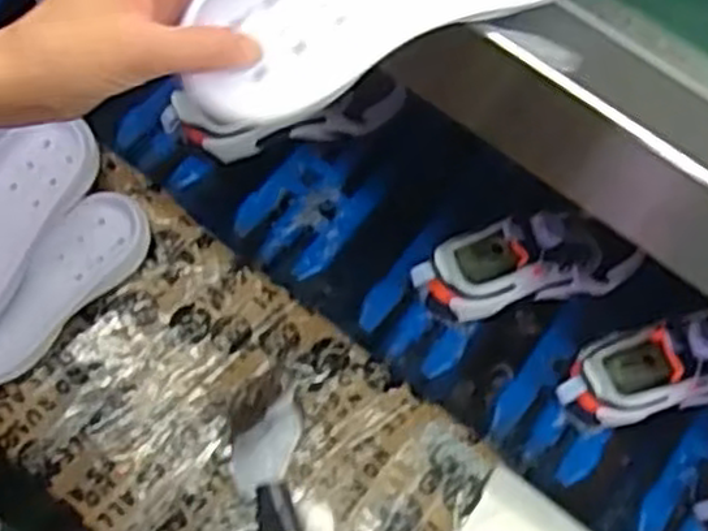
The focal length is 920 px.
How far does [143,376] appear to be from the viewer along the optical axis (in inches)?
28.44

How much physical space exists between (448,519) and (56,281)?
1.173ft

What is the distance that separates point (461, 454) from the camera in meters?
0.719

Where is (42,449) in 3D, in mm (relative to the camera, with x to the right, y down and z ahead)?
(-238, 141, 691)

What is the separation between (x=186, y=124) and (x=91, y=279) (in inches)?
5.97

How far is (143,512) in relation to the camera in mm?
683

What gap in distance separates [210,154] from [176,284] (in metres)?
0.124

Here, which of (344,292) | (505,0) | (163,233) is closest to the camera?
(505,0)

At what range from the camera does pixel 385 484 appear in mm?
710

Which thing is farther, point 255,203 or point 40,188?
point 255,203

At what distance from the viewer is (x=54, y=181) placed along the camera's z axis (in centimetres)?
71.9

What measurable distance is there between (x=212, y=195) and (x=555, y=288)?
0.500 metres

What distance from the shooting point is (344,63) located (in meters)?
0.405

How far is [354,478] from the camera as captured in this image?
709mm

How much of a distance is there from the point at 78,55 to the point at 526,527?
1.680ft

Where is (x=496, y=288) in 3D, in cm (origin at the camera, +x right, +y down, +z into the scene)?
(11.4, 1.8, 74.2)

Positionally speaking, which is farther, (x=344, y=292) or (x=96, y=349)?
(x=344, y=292)

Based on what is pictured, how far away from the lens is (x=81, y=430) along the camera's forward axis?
70.1 cm

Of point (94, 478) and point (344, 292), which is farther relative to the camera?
point (344, 292)

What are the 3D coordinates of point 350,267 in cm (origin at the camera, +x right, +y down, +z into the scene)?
(-0.4, 0.2, 100.3)

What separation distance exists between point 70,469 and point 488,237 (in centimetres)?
37.2

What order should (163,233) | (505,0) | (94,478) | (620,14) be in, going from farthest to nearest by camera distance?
1. (163,233)
2. (94,478)
3. (620,14)
4. (505,0)

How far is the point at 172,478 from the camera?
2.277 ft
